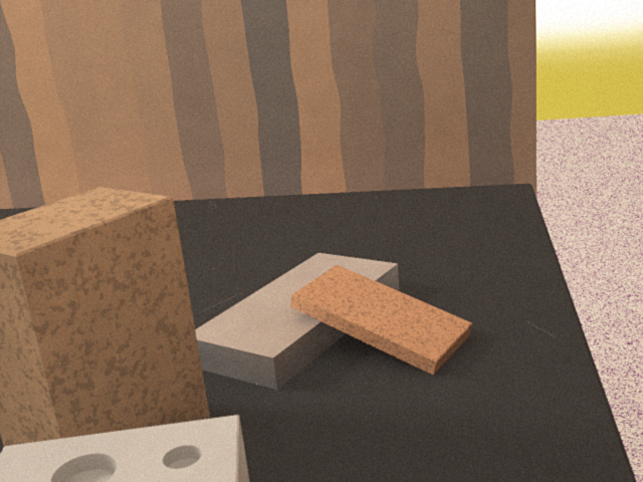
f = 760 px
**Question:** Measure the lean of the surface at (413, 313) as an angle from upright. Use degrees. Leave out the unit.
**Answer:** 75

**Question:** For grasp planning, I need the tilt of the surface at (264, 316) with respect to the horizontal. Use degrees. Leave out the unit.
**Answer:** 0

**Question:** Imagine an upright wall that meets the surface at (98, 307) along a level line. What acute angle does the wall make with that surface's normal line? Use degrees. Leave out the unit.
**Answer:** 90

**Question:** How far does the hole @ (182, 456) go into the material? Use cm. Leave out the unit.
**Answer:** 0.4

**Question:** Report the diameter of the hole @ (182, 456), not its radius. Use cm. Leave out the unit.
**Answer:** 1.0

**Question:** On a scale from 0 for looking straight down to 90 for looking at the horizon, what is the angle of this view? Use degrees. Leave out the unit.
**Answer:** 71

